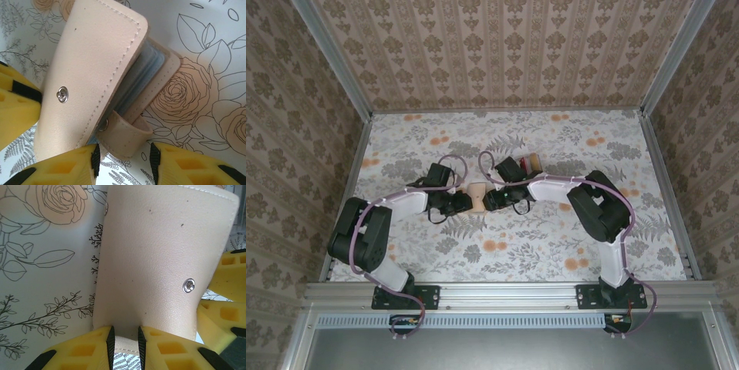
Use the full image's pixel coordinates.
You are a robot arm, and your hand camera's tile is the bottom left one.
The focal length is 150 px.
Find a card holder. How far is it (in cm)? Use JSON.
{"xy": [161, 262], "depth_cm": 8.4}
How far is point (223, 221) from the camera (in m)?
0.085
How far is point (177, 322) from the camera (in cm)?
9.8
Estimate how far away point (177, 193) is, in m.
0.076
